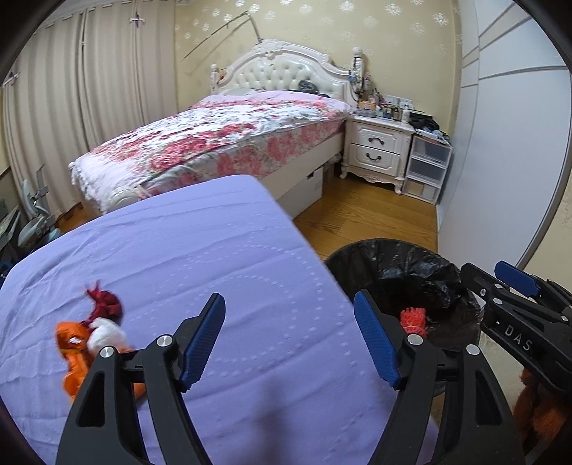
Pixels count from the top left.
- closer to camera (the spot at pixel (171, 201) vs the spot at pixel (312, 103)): The spot at pixel (171, 201)
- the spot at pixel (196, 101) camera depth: 2.5 m
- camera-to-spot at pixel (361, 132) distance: 1.5 m
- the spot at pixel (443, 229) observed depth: 1.1 m
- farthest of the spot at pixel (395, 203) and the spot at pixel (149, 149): The spot at pixel (395, 203)
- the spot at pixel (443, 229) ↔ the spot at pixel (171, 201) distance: 1.4 m
